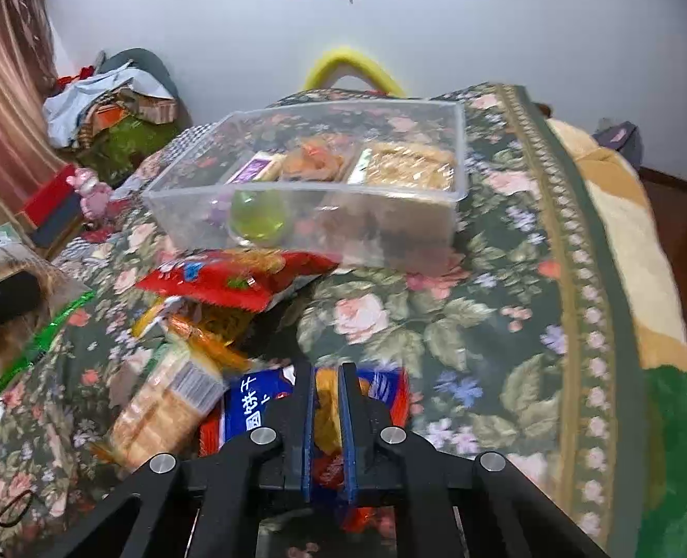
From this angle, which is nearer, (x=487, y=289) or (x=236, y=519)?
(x=236, y=519)

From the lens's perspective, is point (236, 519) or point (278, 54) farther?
point (278, 54)

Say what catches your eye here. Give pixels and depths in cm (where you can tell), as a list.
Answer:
- red snack packet (232, 279): 15.3 cm
- orange-yellow packet (206, 326)
- blue biscuit packet (253, 409): 13.5 cm
- cracker pack (165, 409): 12.4 cm

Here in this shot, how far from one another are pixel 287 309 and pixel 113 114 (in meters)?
1.57

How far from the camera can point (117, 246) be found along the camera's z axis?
1.053ft

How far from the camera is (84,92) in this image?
101.4 cm

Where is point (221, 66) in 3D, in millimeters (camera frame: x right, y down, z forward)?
(-565, -1045, 1234)

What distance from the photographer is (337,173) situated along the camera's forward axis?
252 millimetres

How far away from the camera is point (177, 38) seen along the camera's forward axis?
1.10m

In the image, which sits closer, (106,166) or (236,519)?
(236,519)

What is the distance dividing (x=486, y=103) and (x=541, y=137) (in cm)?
15.0

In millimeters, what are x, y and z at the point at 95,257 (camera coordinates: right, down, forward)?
(-587, -60, 600)

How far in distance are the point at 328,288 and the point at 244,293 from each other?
7.7 centimetres

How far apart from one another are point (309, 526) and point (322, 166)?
256 millimetres

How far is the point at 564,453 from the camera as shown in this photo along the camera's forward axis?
119mm

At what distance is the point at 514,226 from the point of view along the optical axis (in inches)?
9.11

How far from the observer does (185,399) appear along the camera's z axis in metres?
0.13

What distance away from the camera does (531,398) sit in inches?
5.70
